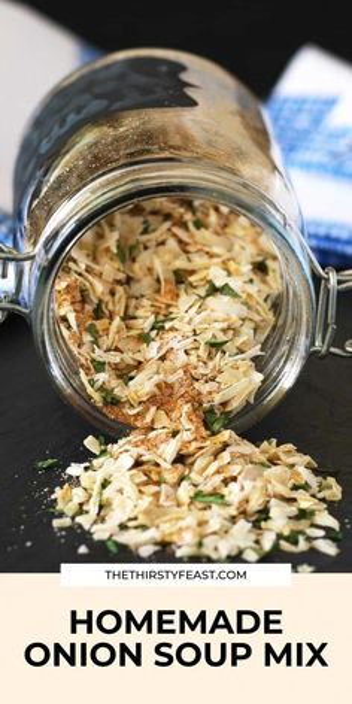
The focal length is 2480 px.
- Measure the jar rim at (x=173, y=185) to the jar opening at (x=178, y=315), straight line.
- The actual distance between the jar rim at (x=173, y=185) and the jar opening at (x=178, y=315) is close to 5.1 cm.
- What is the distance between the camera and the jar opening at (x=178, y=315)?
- Relative to the camera, the jar opening at (x=178, y=315) sits at a depth of 77.1 cm.
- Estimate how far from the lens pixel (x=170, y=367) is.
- The camera sees pixel (x=170, y=367) at a depth of 75.6 cm.
